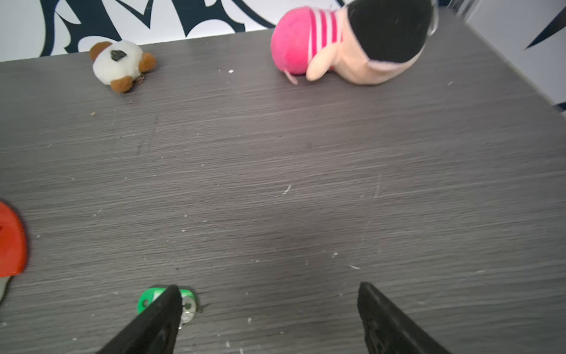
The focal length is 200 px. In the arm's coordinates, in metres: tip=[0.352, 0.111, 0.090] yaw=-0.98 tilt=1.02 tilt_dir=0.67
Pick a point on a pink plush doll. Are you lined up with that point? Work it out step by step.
Pink plush doll: at (366, 39)
Going straight down, the gripper lands at: (280, 299)
Offset right in the image ≈ 0.108 m
Offset up in the image ≈ 0.232 m
Image right, in the arm's axes = (cos(yaw), sin(yaw)) = (cos(-0.98), sin(-0.98)) = (0.557, -0.830)
Image up, in the arm's axes = (-sin(yaw), cos(yaw)) = (0.830, 0.557)
Move = offset right × image right + offset up × image up = 0.108 × (0.557, -0.830) + 0.232 × (0.830, 0.557) = (0.253, 0.040) m
New position = tip + move = (0.352, 0.111) + (0.253, 0.040) = (0.605, 0.151) m
Distance to move = √(0.253² + 0.040²) = 0.256 m
Lined up (within 0.02 m)? 0.256 ≥ 0.02, so no
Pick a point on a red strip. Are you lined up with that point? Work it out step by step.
Red strip: at (313, 20)
Going straight down, the gripper lands at: (280, 299)
Offset right in the image ≈ 0.052 m
Offset up in the image ≈ 0.266 m
Image right, in the arm's axes = (cos(yaw), sin(yaw)) = (cos(-0.98), sin(-0.98)) = (0.557, -0.830)
Image up, in the arm's axes = (-sin(yaw), cos(yaw)) = (0.830, 0.557)
Move = offset right × image right + offset up × image up = 0.052 × (0.557, -0.830) + 0.266 × (0.830, 0.557) = (0.250, 0.105) m
New position = tip + move = (0.352, 0.111) + (0.250, 0.105) = (0.602, 0.216) m
Distance to move = √(0.250² + 0.105²) = 0.271 m
Lined up (within 0.02 m)? 0.271 ≥ 0.02, so no
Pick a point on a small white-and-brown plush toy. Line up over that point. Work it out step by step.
Small white-and-brown plush toy: at (122, 63)
Going straight down, the gripper lands at: (280, 299)
Offset right in the image ≈ -0.219 m
Offset up in the image ≈ 0.282 m
Image right, in the arm's axes = (cos(yaw), sin(yaw)) = (cos(-0.98), sin(-0.98)) = (0.557, -0.830)
Image up, in the arm's axes = (-sin(yaw), cos(yaw)) = (0.830, 0.557)
Move = offset right × image right + offset up × image up = -0.219 × (0.557, -0.830) + 0.282 × (0.830, 0.557) = (0.112, 0.339) m
New position = tip + move = (0.352, 0.111) + (0.112, 0.339) = (0.464, 0.450) m
Distance to move = √(0.112² + 0.339²) = 0.357 m
Lined up already (within 0.02 m)? 0.357 ≥ 0.02, so no
